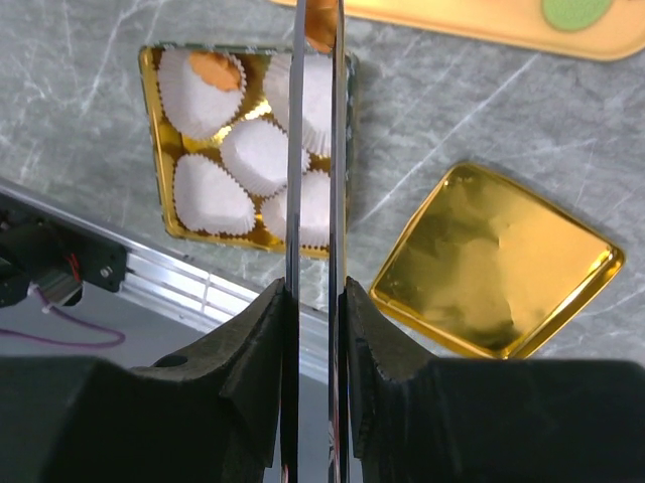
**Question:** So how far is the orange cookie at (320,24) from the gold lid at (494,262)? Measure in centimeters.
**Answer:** roughly 30.2 centimeters

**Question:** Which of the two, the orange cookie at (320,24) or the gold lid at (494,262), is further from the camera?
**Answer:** the gold lid

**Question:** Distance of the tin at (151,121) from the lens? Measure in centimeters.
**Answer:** roughly 33.6 centimeters

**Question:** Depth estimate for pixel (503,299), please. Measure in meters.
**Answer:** roughly 0.393 meters

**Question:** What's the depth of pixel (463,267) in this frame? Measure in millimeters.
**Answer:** roughly 387 millimeters

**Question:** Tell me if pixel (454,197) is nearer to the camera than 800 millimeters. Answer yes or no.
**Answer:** yes

